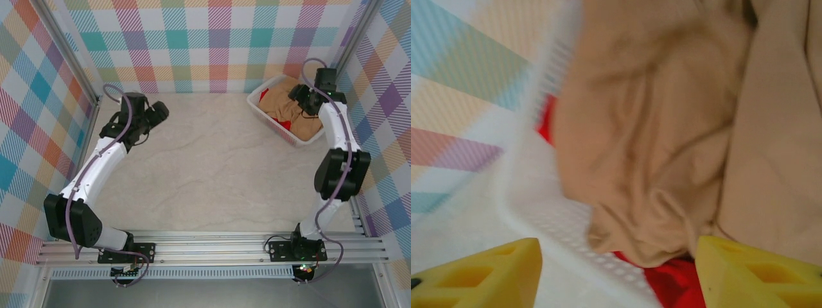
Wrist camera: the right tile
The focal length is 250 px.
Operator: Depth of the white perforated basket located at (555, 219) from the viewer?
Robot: 27.4 cm.
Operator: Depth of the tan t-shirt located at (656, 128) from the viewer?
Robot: 18.8 cm.
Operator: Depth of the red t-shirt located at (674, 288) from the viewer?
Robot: 17.6 cm.
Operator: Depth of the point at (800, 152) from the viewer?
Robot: 15.6 cm.
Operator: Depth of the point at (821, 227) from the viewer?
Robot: 15.4 cm.
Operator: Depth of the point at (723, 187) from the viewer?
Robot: 17.7 cm.
